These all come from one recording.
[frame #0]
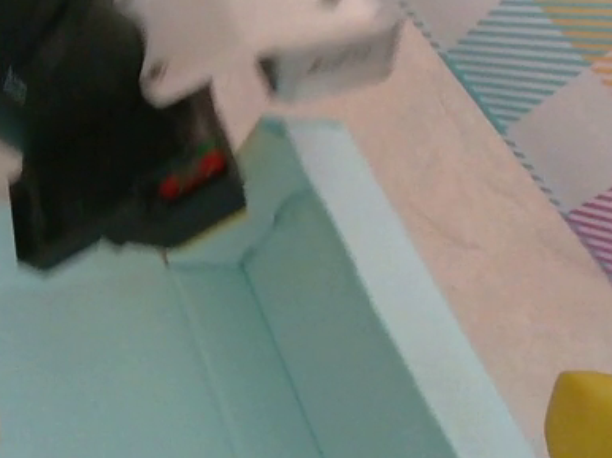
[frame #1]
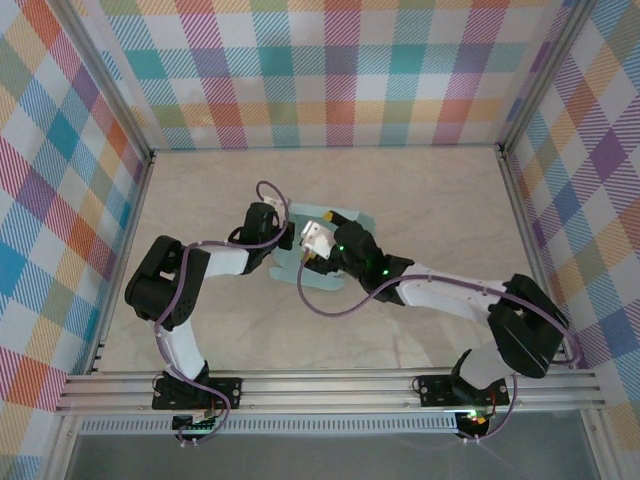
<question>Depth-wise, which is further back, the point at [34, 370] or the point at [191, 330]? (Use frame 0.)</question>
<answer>point at [191, 330]</answer>
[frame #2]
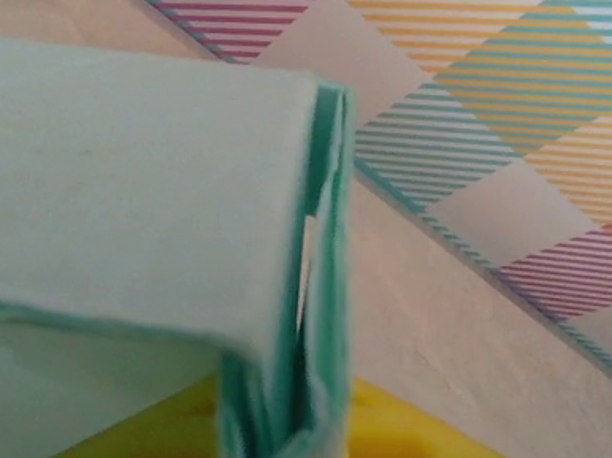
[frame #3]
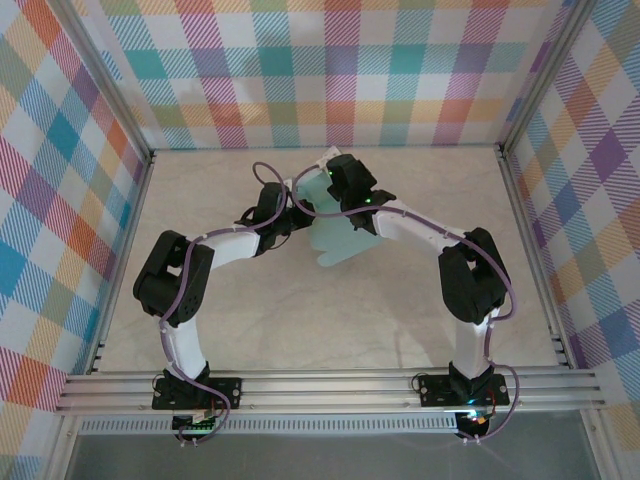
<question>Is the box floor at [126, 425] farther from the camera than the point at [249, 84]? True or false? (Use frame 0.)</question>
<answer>False</answer>
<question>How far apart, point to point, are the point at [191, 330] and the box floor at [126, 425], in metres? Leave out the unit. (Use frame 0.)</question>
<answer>0.052</answer>
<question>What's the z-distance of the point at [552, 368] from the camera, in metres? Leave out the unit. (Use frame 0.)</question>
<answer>0.421</answer>
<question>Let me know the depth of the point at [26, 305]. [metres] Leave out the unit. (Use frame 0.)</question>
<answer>0.256</answer>
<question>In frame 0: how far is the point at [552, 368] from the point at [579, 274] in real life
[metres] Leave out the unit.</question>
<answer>0.101</answer>
